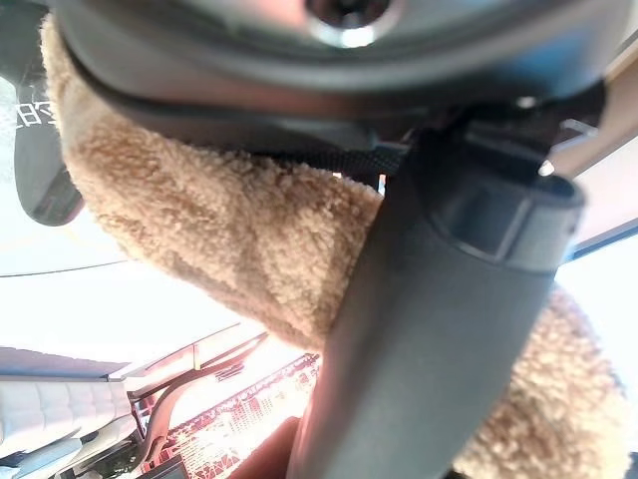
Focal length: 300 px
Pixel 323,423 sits 7 centimetres from the camera.
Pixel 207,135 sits 7 centimetres from the camera.
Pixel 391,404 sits 6 centimetres from the camera.
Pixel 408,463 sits 6 centimetres from the camera.
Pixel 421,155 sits 6 centimetres from the camera.
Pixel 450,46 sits 5 centimetres from the camera.
